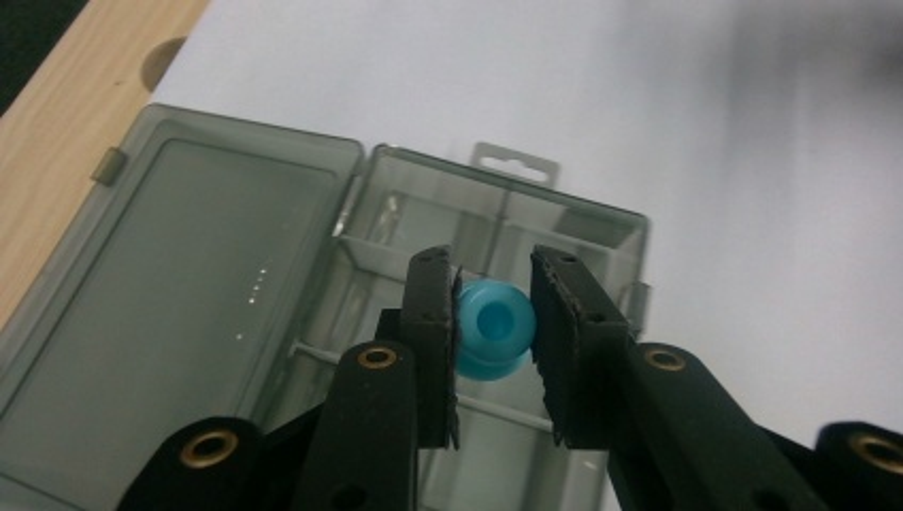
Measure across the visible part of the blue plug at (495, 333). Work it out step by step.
Real span ~ 1.8 cm
Edge pixels: (494, 378), (498, 282)
Span in pixels = sqrt((498 - 494)**2 + (378 - 282)**2) = 96 px
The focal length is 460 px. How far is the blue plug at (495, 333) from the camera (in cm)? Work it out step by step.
Distance from the camera = focal length * real span / span in pixels = 460 * 1.8 / 96 = 8.6 cm
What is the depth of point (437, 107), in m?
0.28
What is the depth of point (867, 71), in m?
0.29
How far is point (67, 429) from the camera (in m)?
0.21
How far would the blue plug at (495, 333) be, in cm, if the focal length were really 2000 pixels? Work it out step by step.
Distance from the camera = focal length * real span / span in pixels = 2000 * 1.8 / 96 = 37.5 cm
